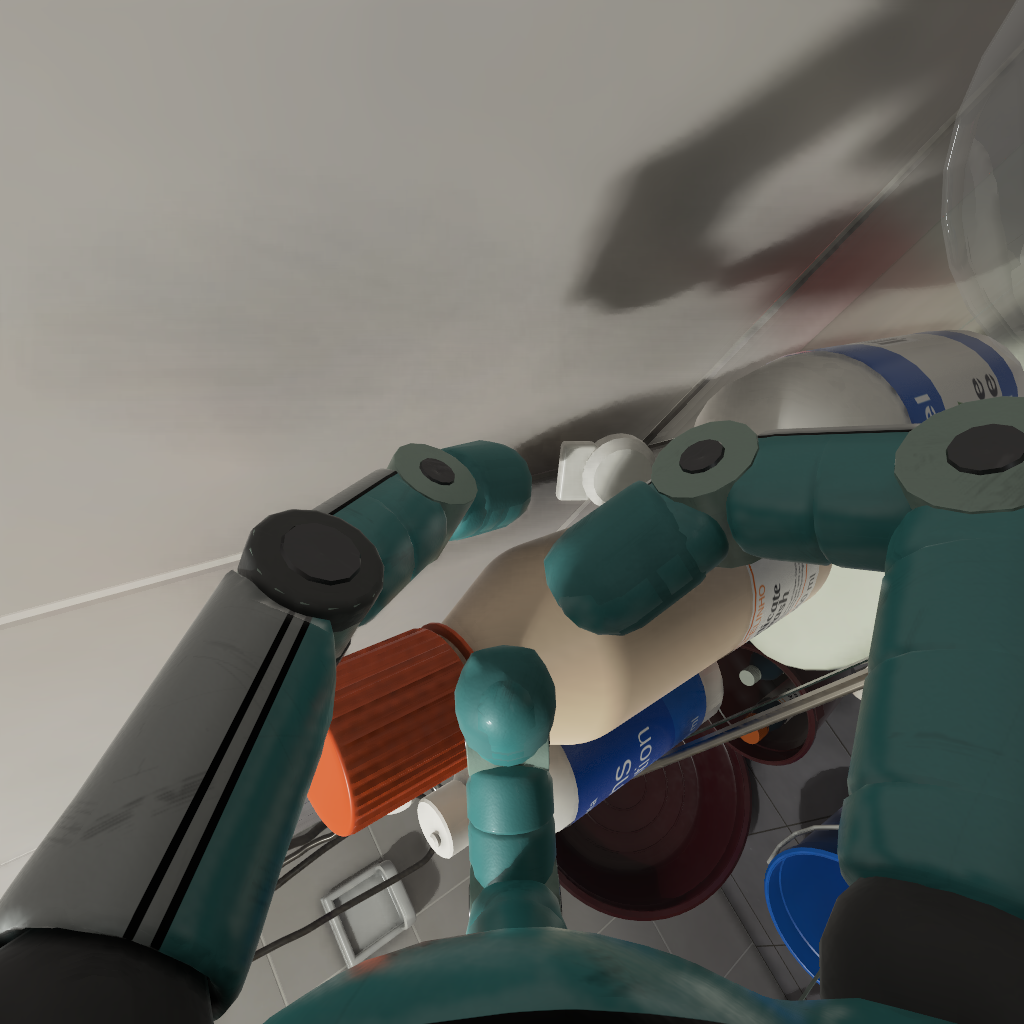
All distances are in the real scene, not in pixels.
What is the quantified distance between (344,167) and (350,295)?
26 mm

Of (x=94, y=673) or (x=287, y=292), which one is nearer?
(x=287, y=292)

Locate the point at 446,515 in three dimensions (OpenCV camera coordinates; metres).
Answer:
(-0.011, 0.001, 0.109)

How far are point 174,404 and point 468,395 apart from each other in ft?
0.245

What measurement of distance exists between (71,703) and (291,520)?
0.601ft

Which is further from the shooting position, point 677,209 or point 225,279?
point 677,209

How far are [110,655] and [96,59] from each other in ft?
0.575

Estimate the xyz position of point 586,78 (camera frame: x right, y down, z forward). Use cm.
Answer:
(1.2, -7.1, 10.4)

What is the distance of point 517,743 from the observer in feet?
0.361

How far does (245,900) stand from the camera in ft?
0.173

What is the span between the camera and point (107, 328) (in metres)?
0.098

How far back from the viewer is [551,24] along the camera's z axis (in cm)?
9.3

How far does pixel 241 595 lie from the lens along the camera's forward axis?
0.242ft

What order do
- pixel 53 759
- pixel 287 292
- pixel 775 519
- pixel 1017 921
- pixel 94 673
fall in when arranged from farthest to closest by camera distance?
pixel 53 759
pixel 94 673
pixel 287 292
pixel 775 519
pixel 1017 921

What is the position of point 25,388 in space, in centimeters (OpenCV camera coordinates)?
(-7.6, -1.9, 10.0)

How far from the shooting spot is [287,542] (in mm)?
80

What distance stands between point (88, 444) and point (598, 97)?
109 mm

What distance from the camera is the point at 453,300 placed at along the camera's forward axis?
135mm

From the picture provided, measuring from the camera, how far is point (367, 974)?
31 mm

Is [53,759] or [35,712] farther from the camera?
[53,759]

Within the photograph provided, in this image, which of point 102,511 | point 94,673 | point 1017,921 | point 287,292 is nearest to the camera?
point 1017,921

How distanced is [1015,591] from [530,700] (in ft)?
0.232

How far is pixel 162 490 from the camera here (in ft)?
0.458
